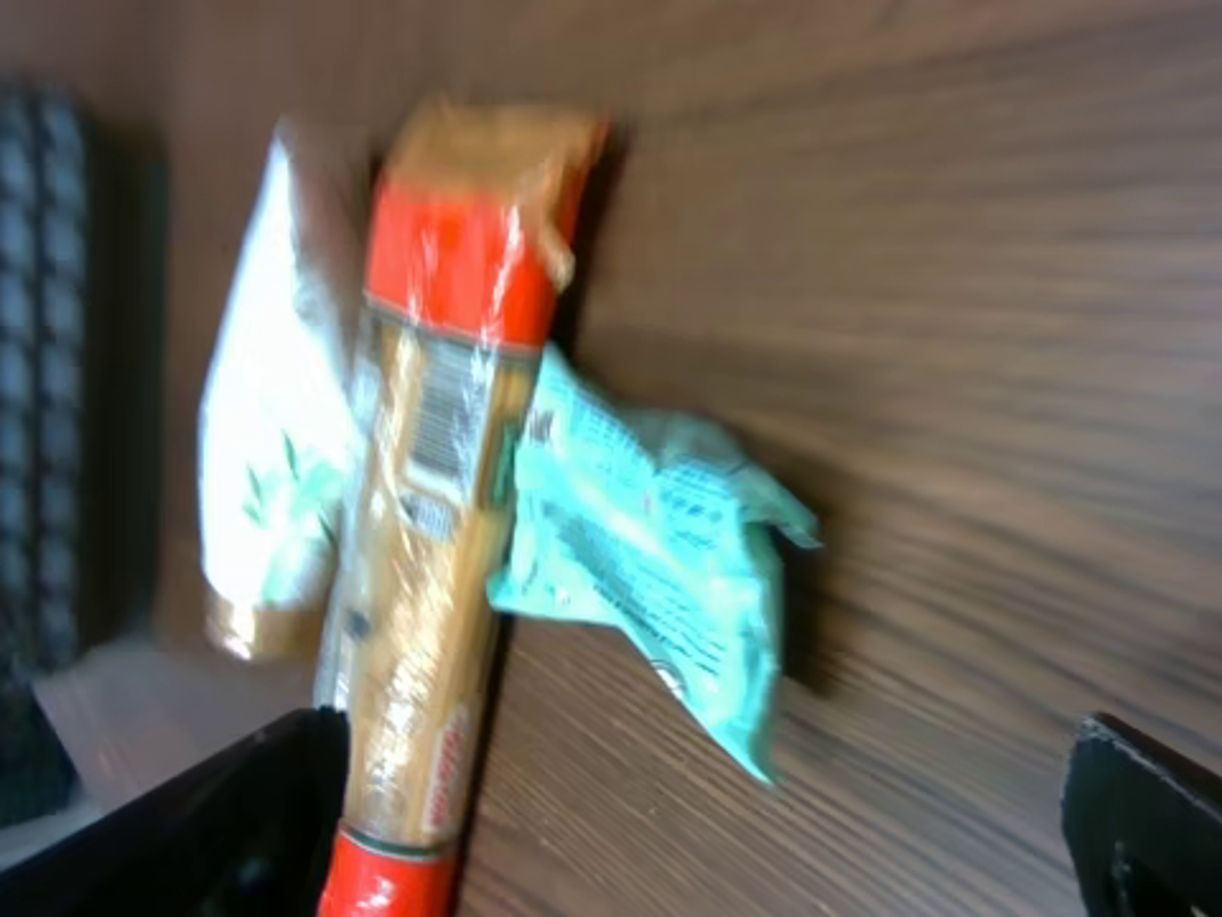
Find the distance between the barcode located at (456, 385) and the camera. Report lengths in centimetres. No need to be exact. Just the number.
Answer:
26
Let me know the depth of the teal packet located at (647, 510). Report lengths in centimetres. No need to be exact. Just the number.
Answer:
20
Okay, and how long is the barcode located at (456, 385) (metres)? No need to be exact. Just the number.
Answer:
0.05
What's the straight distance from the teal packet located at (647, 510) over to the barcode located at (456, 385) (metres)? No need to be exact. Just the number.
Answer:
0.09
